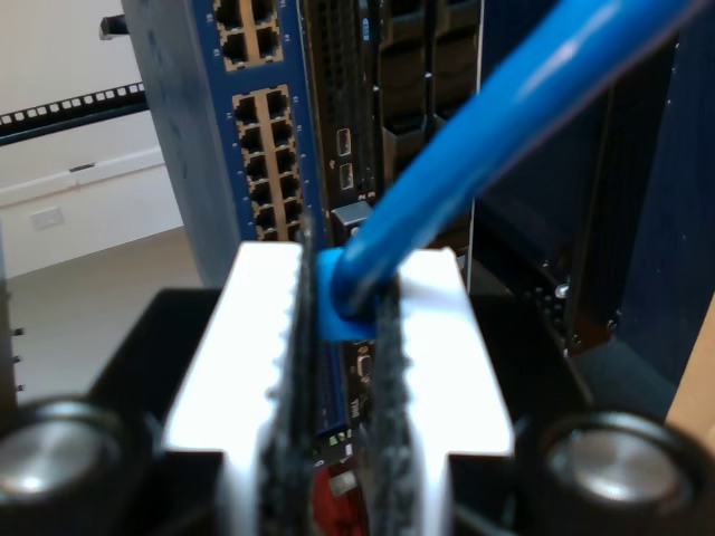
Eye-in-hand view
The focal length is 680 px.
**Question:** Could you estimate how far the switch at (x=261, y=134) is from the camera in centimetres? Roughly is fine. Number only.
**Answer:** 31

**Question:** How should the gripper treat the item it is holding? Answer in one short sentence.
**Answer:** Hold it firmly but gently, and avoid bending it sharply or yanking it.

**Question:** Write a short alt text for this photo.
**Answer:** Robot gripper working at a network rack

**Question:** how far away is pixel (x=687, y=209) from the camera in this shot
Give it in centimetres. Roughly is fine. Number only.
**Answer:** 42

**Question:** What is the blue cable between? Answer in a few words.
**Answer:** The two gripper fingers

